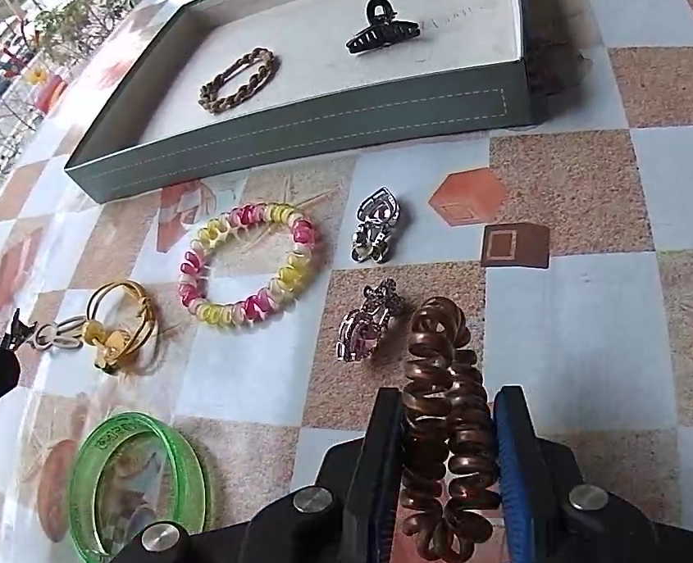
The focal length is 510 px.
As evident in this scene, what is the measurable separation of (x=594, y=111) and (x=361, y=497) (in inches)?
7.91

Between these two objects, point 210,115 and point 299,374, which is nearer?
point 299,374

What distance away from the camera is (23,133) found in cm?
92.7

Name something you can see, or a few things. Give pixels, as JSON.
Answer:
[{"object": "green bangle", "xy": [139, 489]}, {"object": "brown spiral hair tie", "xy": [447, 440]}]

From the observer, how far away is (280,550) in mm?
65

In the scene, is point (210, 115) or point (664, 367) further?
point (210, 115)

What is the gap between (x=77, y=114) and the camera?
426 mm

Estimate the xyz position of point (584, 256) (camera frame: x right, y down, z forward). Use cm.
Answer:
(8.6, -0.9, 16.8)

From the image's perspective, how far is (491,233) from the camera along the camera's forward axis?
18.9 cm

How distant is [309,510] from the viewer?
2.89 inches

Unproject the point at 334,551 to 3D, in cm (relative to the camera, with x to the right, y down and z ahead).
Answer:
(-0.3, 4.1, 7.0)

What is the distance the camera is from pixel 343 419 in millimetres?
173

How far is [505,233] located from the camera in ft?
0.612

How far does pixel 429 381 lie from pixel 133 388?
16.5cm

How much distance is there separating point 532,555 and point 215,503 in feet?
0.473

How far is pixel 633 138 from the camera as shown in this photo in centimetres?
18.5

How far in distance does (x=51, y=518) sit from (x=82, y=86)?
1.427ft

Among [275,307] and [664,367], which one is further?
[275,307]
